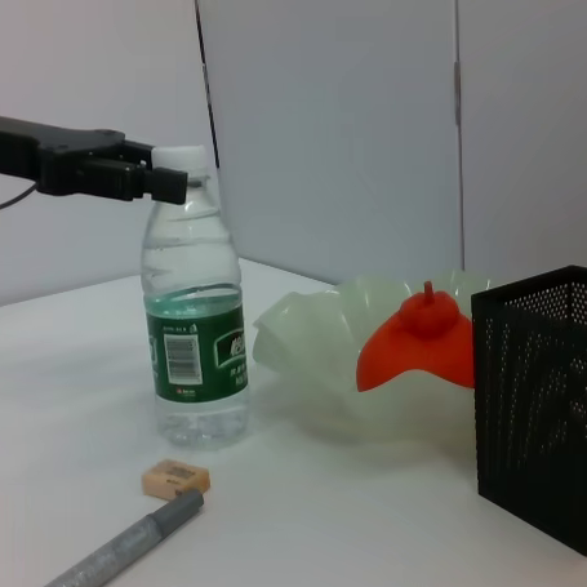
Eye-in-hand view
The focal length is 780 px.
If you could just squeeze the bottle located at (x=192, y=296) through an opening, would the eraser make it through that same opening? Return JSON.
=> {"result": "yes"}
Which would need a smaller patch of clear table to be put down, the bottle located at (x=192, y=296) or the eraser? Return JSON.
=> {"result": "the eraser"}
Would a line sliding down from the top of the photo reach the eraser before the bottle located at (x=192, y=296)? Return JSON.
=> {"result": "no"}
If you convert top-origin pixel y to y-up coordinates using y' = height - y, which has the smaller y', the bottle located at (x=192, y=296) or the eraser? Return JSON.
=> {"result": "the eraser"}
